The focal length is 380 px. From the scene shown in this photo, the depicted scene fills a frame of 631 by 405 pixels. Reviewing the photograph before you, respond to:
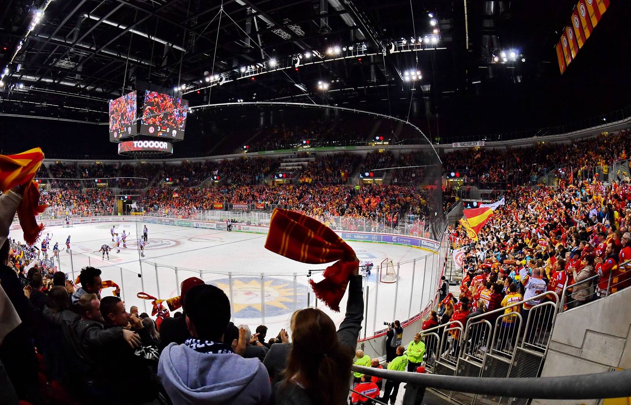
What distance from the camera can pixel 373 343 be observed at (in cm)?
982

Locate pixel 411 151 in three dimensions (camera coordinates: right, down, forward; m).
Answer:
(3.49, -1.86, 14.00)

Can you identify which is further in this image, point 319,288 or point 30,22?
point 30,22

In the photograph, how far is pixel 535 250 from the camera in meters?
11.8

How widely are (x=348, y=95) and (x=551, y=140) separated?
49.7ft

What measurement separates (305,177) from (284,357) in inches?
495

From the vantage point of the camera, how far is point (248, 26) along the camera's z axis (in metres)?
18.3

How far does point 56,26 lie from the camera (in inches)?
712

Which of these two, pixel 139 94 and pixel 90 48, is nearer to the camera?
pixel 139 94

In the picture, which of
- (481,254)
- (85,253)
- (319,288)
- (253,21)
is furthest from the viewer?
(85,253)

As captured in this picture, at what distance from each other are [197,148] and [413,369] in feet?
49.5

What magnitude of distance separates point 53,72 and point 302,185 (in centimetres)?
2323

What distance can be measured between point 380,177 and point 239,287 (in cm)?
675

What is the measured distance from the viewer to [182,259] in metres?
17.3

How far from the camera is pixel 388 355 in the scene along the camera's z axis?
826 centimetres

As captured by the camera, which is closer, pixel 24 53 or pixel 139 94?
pixel 139 94

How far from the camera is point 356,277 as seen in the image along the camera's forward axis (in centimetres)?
217

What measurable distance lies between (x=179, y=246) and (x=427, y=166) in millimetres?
13831

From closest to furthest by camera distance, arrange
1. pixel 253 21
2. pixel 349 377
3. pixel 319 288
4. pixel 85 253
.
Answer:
pixel 349 377, pixel 319 288, pixel 253 21, pixel 85 253

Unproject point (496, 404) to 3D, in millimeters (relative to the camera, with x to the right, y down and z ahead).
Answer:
(2688, 2998, 5647)

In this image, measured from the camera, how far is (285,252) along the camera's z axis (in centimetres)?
234

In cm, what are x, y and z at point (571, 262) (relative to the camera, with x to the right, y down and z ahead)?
(525, 125, 793)

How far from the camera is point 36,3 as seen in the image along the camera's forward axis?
49.9ft
